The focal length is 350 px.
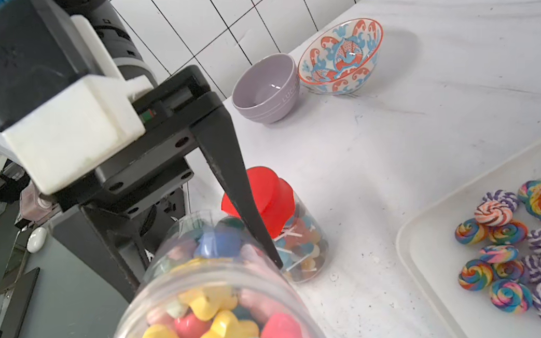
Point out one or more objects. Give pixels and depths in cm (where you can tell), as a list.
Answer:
- red lid (274,211): 32.4 cm
- patterned bowl (342,55): 57.5 cm
- purple bowl (265,89)

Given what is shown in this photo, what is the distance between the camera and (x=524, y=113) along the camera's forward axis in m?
0.40

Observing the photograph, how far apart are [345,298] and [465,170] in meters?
0.17

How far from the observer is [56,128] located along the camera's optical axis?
0.295ft

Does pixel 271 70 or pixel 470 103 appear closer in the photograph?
pixel 470 103

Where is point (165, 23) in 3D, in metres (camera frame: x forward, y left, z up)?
(0.637, 0.198, 0.252)

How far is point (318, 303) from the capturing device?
15.07 inches

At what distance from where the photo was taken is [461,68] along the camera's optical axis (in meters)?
0.47

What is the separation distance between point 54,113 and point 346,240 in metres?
0.36

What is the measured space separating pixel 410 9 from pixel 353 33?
0.10 meters

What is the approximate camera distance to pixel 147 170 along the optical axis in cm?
17.5

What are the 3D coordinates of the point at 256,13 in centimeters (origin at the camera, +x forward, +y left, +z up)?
(68.1, 3.3, 27.5)

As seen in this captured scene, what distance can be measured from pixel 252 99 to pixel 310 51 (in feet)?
0.38

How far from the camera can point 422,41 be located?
0.53 m

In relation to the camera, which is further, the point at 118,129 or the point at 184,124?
the point at 184,124

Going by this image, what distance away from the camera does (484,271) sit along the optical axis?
0.32 m

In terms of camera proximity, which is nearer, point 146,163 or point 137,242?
point 146,163

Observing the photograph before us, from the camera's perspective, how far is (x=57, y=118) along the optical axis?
0.294 ft
